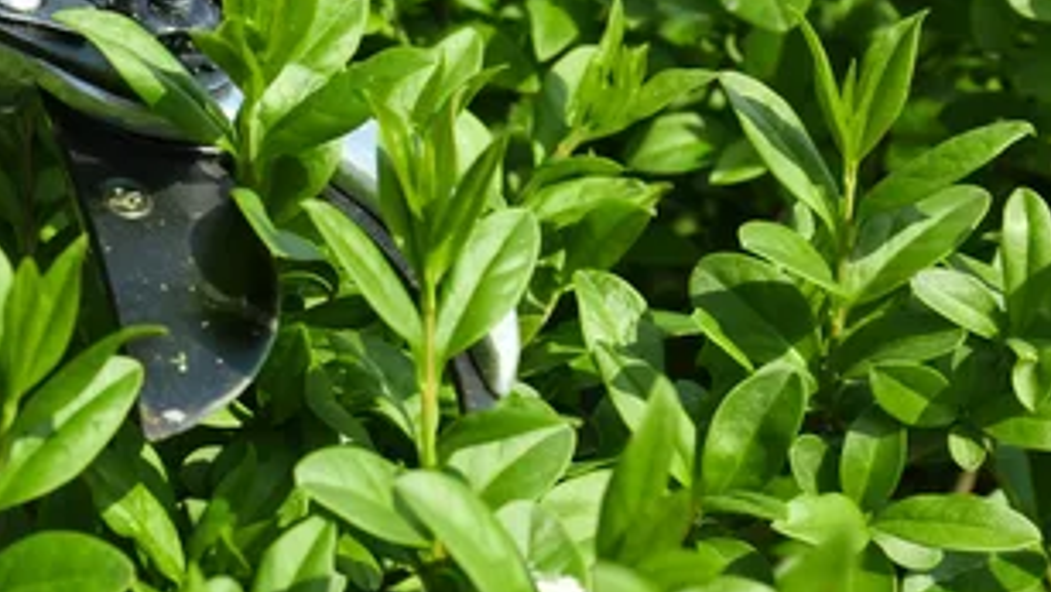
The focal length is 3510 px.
please estimate depth for the metal blade of shears at column 176, row 268
(in centimetres) Roughly is fine.

That's 55 cm.

How far does the pruning shears at column 25, row 56 lie from the point of view of this shot (centimetres)? Roughly is fine.

That's 57 cm.

Compared to 1 cm, is the metal blade of shears at column 176, row 268 wider? Write 1 for yes and 0 for no.

1

